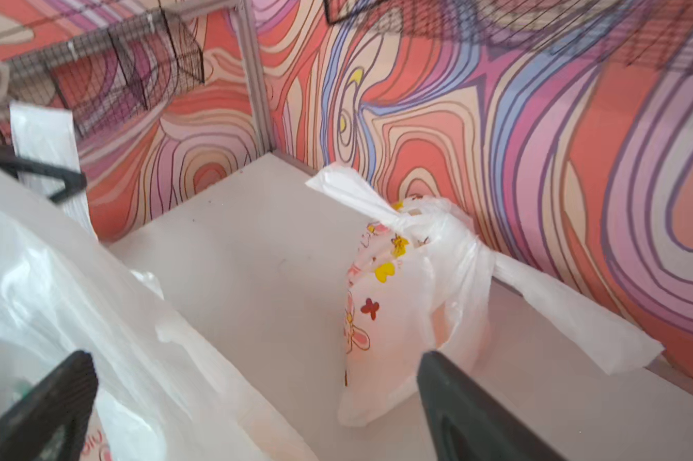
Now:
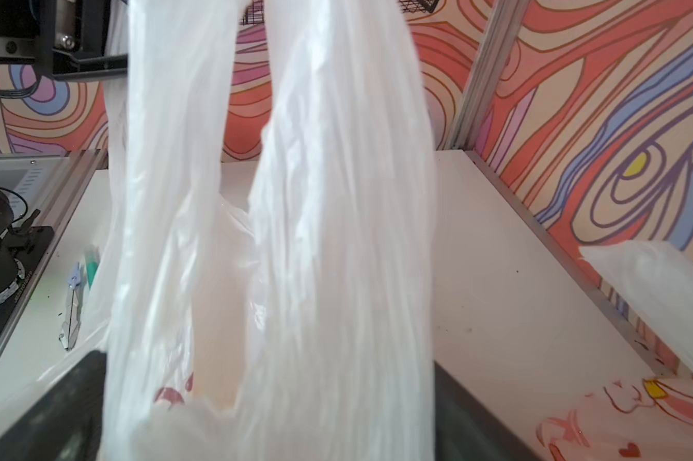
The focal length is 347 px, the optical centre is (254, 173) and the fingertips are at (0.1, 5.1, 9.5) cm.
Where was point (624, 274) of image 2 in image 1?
[323, 185]
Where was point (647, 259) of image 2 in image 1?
[327, 173]
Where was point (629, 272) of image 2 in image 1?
[324, 183]
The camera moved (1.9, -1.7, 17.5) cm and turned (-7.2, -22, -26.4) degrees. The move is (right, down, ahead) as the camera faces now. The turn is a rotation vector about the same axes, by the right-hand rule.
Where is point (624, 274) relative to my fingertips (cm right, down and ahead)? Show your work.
Match in image 1: (323, 185)
Lens distortion: small
Corrected for the turn = (323, 185) rotated by (7.2, 22, 26.4) degrees = (471, 209)
Parallax in x = 471 − 624 = -153 px
Pixels from centre = 471 − 254 = 217 px
Depth = (focal length × move right − pixels from centre × move ahead) / parallax = (347 × 1.9 − 217 × 17.5) / (-153) = (659.3 − 3797.5) / (-153) = -3138.2 / (-153) = 20.5 cm
Right of the camera ≈ 22.0 cm
Down from the camera ≈ 5.6 cm
Offset = (right, down, depth) − fingertips = (22.0, 5.6, 20.5) − (0.1, 5.1, 9.5) = (21.9, 0.5, 11.0) cm
Between the fingers? no
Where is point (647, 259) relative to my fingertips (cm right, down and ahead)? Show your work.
Match in image 1: (327, 173)
Lens distortion: small
Corrected for the turn = (327, 173) rotated by (7.2, 22, 26.4) degrees = (483, 199)
Parallax in x = 483 − 647 = -164 px
Pixels from centre = 483 − 254 = 229 px
Depth = (focal length × move right − pixels from centre × move ahead) / parallax = (347 × 1.9 − 229 × 17.5) / (-164) = (659.3 − 4007.5) / (-164) = -3348.2 / (-164) = 20.4 cm
Right of the camera ≈ 23.2 cm
Down from the camera ≈ 4.8 cm
Offset = (right, down, depth) − fingertips = (23.2, 4.8, 20.4) − (0.1, 5.1, 9.5) = (23.1, -0.3, 10.9) cm
Between the fingers? no
